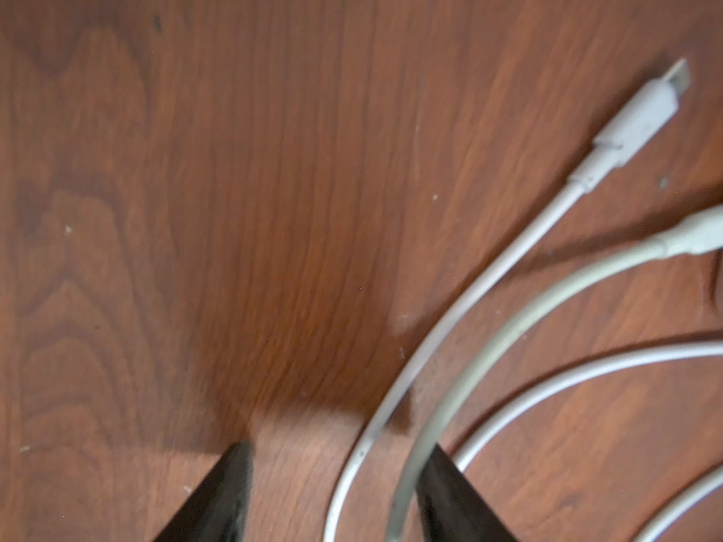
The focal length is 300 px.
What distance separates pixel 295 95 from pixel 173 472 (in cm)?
11.5

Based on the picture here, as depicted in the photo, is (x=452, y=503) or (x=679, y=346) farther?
(x=679, y=346)

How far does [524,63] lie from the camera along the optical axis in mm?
80

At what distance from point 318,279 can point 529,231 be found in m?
0.06

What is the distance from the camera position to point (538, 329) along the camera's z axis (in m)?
0.10

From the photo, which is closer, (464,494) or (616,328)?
(464,494)

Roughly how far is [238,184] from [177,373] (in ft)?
0.18

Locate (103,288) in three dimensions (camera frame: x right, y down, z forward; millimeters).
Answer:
(-69, 4, 75)

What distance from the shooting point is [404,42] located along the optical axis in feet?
0.24

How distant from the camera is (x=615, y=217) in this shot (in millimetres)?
97

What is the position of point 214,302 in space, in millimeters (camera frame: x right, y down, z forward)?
(-41, 8, 82)

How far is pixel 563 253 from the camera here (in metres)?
0.10

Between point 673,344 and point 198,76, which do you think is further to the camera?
point 673,344

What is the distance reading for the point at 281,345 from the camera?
0.292 feet

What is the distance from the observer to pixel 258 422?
0.10m

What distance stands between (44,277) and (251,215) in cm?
5.6

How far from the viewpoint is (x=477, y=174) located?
0.280ft

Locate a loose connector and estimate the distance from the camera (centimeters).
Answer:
(640, 112), 8.4 centimeters
